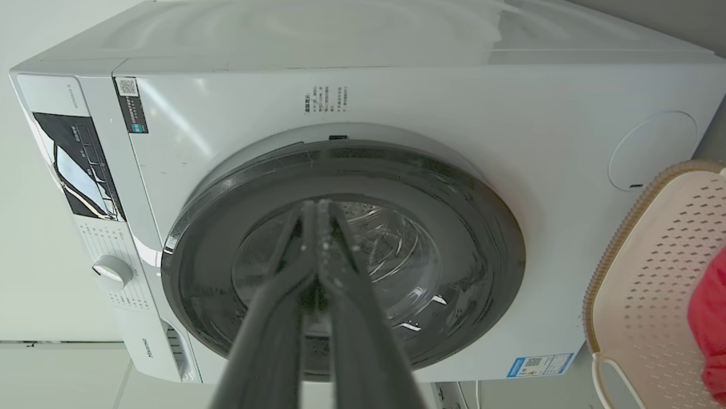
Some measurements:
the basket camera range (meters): 0.567
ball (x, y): no ball in view
